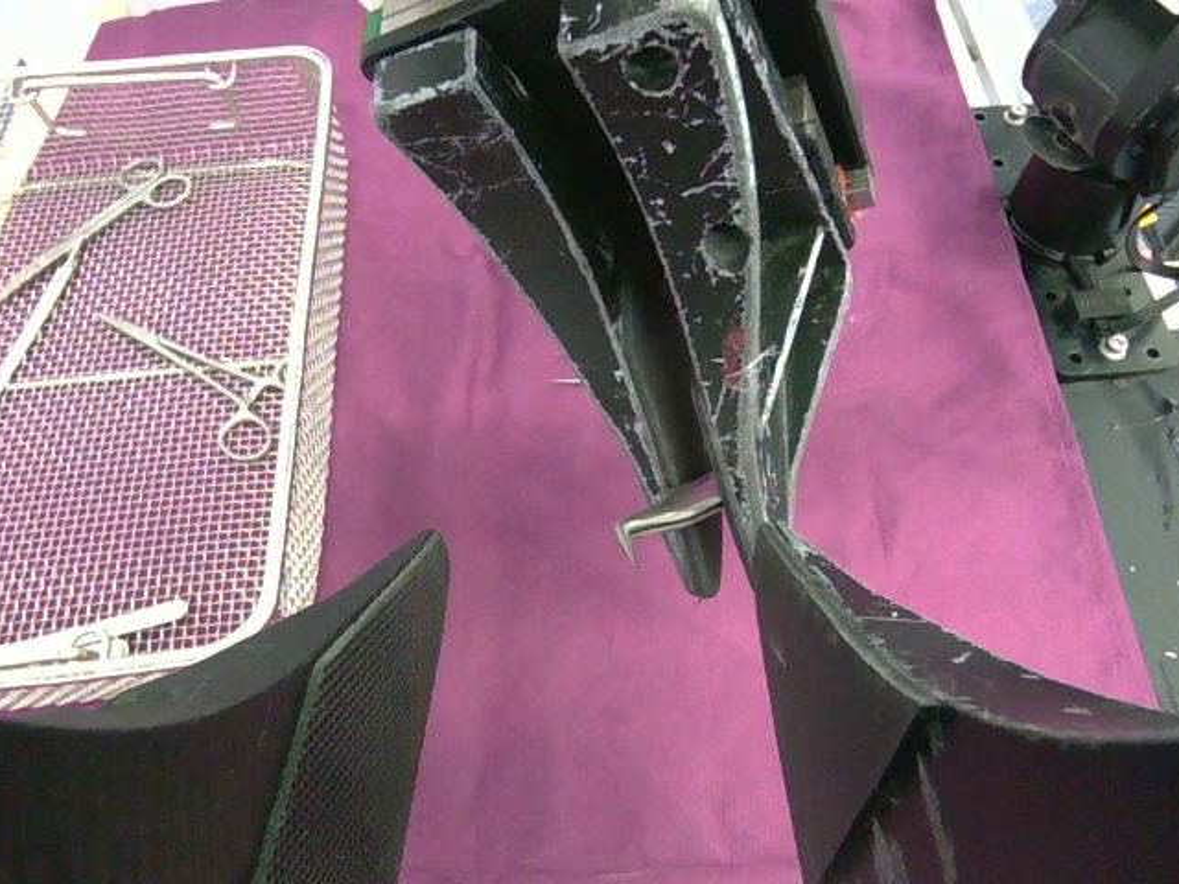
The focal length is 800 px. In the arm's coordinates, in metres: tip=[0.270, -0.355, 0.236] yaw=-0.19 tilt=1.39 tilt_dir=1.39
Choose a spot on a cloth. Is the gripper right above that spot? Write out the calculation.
Cloth: pixel (601, 778)
Where the gripper would land: (638, 739)
Error right in the picture ~ -0.015 m
Error up in the picture ~ -0.015 m
Picture right, in the arm's axes = (cos(yaw), sin(yaw)) = (cos(-0.19), sin(-0.19)) = (0.982, -0.189)
Picture up, in the arm's axes = (-sin(yaw), cos(yaw)) = (0.189, 0.982)
Move = error right * picture right + error up * picture up = -0.015 * (0.982, -0.189) + (-0.015) * (0.189, 0.982) = (-0.018, -0.012) m
New position = tip + move = (0.270, -0.355) + (-0.018, -0.012) = (0.252, -0.367) m
Distance to move = sqrt((-0.018)**2 + (-0.012)**2) = 0.022 m
Lined up (within 0.02 m)? 0.022 >= 0.02, so no
